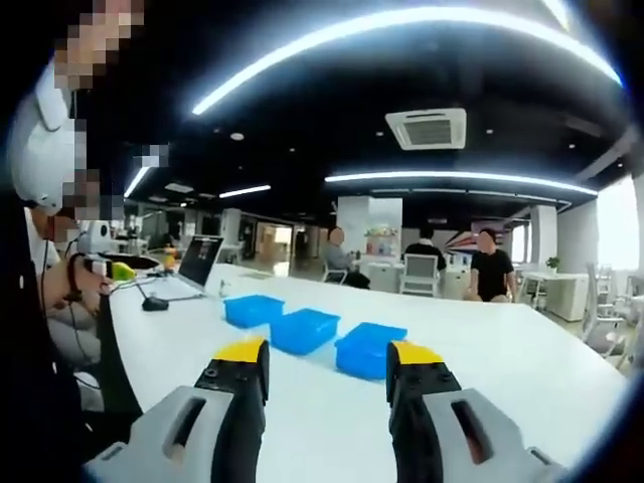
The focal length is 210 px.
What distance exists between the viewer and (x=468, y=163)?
2.77 metres

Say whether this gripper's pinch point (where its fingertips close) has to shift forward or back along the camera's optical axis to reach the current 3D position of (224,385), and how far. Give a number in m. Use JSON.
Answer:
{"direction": "back", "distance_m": 0.070}

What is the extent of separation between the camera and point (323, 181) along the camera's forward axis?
4658 millimetres

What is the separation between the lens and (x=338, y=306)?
838 millimetres

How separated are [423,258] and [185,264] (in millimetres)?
2512

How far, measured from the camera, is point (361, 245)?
4.39 meters

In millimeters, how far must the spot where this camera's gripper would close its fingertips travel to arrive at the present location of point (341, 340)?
312

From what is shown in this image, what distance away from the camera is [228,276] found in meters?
1.25

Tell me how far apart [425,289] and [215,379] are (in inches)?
111.75

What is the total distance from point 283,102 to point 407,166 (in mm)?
2394

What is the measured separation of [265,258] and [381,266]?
256.6 centimetres

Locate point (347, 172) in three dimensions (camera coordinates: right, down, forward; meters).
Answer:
(0.425, -1.415, 4.090)

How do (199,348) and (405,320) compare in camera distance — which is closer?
(199,348)

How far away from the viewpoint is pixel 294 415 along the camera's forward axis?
0.737 ft

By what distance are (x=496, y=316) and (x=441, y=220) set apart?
405.9cm

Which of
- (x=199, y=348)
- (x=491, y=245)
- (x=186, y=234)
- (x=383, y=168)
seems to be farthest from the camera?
(x=186, y=234)

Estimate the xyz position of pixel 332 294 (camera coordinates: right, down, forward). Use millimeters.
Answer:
(31, 255, 1044)

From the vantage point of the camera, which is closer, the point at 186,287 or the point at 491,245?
the point at 186,287

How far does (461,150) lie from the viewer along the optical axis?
2.47 metres

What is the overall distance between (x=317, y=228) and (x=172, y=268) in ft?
11.61

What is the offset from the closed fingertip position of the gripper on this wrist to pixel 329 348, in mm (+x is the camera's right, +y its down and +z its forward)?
(-4, 192, 329)

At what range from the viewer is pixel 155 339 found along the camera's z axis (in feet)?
1.06

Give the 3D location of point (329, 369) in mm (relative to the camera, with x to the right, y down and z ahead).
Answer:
(6, 247, 364)

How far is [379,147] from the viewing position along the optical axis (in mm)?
2964

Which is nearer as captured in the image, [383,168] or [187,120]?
[187,120]

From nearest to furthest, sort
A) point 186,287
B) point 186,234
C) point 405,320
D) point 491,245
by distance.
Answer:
point 405,320, point 186,287, point 491,245, point 186,234

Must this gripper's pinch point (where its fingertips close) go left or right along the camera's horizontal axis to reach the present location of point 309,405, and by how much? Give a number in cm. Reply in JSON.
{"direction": "left", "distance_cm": 3.7}
